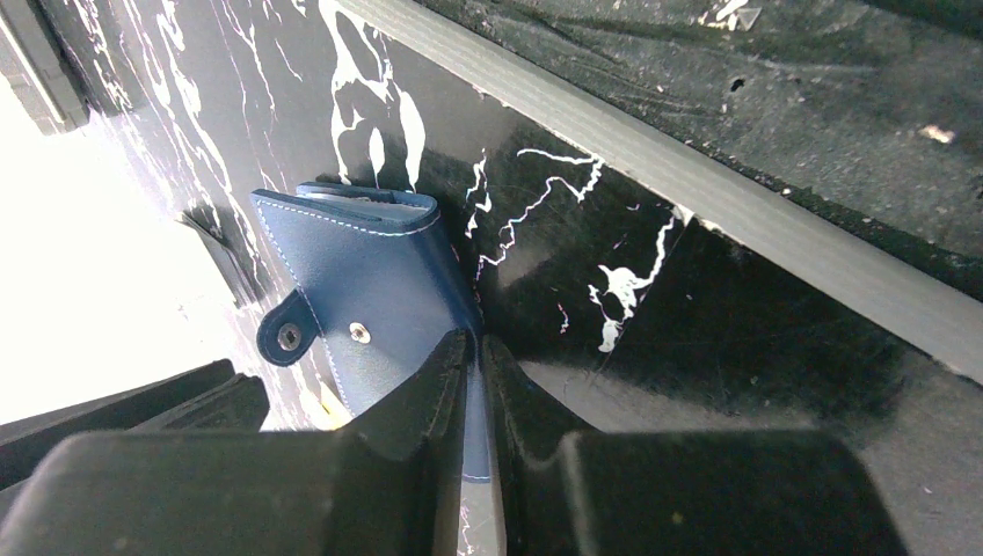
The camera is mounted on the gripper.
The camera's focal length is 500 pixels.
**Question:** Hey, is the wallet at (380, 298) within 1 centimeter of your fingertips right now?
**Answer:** No.

